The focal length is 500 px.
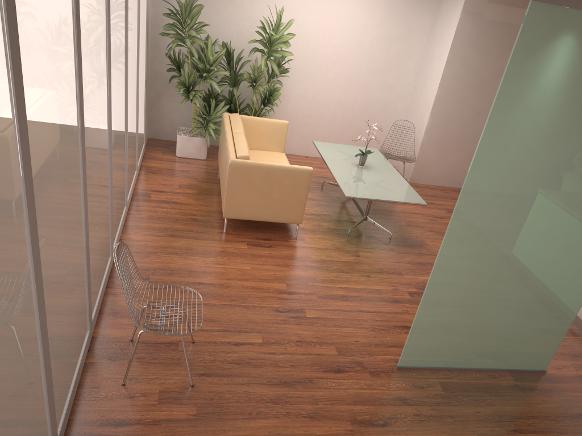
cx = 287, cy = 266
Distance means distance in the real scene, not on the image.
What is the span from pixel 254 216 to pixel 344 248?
3.40 ft

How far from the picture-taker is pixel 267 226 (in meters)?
5.63

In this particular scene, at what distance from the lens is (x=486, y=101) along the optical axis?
7237 millimetres

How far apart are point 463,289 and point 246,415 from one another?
173 cm

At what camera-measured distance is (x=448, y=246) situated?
333cm

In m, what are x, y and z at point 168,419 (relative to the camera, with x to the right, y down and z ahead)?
(-0.73, 0.95, 3.09)

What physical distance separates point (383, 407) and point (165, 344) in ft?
5.34

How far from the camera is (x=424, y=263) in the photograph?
5488mm

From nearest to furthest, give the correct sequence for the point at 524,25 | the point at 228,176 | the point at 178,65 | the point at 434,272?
1. the point at 524,25
2. the point at 434,272
3. the point at 228,176
4. the point at 178,65

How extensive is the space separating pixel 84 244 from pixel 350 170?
3665 mm

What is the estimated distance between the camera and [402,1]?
23.1 ft

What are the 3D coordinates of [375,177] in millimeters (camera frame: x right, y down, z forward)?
(1048, -1050, 5930)

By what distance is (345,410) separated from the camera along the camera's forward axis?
3.41 m

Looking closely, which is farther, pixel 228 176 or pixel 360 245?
pixel 360 245

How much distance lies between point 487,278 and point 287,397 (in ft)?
5.35

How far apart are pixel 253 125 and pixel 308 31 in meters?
1.76

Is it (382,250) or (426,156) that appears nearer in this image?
(382,250)

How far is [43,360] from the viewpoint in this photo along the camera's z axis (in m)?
2.30

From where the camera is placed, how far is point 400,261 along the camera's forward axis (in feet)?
17.8

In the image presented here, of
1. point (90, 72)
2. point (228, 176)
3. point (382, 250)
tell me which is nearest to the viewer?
point (90, 72)

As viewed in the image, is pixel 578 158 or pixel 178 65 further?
pixel 178 65

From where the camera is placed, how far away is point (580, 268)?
142 inches

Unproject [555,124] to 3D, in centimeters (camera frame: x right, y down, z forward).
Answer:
(159, -85, 298)
